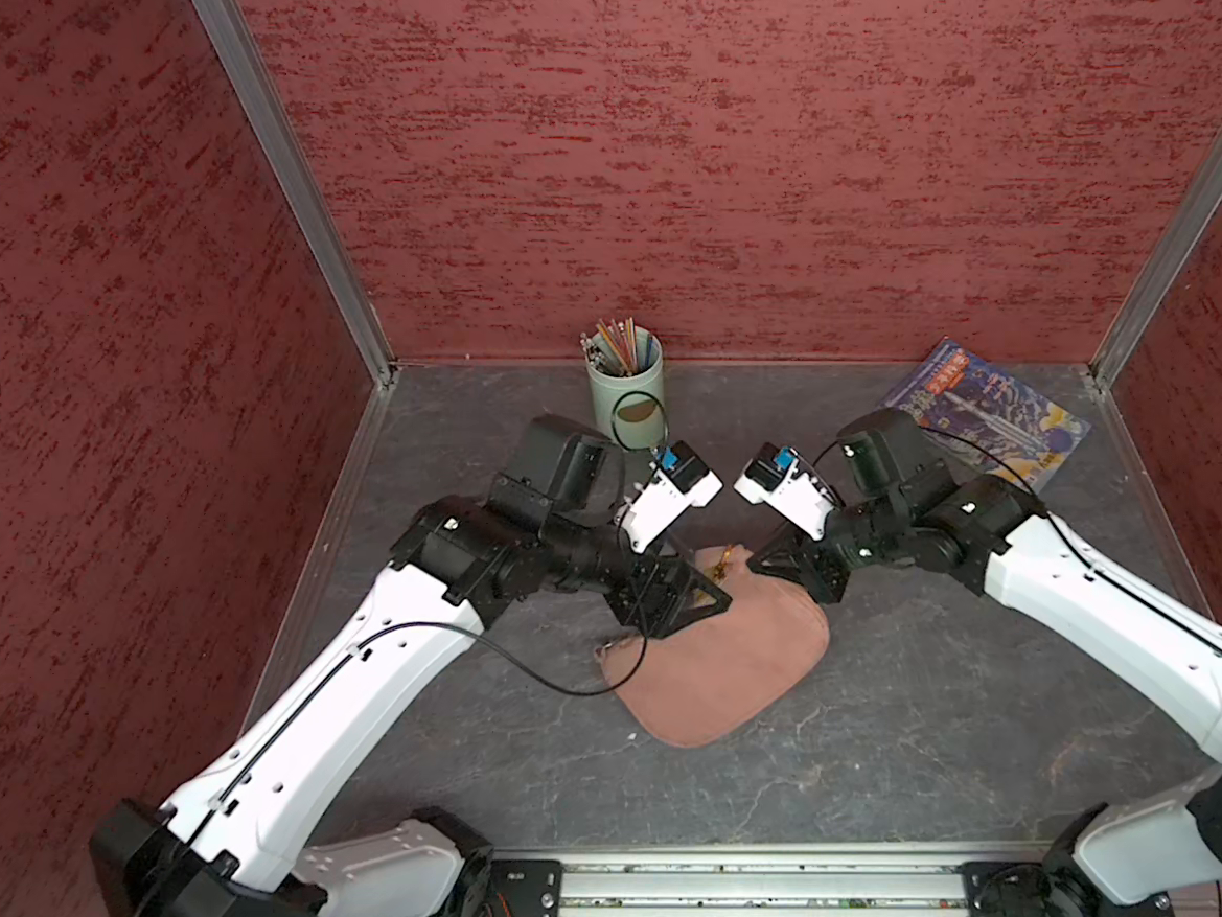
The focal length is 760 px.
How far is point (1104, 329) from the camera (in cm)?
122.1
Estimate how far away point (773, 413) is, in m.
1.178
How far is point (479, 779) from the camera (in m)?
0.833
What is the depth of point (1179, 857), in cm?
54.5
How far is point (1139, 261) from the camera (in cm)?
112.1
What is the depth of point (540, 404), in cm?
118.2
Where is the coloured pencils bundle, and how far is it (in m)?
(613, 341), 1.065 m
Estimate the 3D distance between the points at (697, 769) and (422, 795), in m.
0.299
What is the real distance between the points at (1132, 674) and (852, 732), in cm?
43.3
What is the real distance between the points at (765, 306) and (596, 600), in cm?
52.0
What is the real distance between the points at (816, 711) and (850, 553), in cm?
30.1
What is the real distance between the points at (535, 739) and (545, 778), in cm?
4.4
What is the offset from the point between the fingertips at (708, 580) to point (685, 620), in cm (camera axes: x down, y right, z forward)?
2.1, -1.9, -6.2
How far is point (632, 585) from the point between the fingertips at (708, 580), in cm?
10.4
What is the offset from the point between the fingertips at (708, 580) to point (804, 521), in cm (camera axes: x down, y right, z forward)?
-5.7, 8.7, -1.5
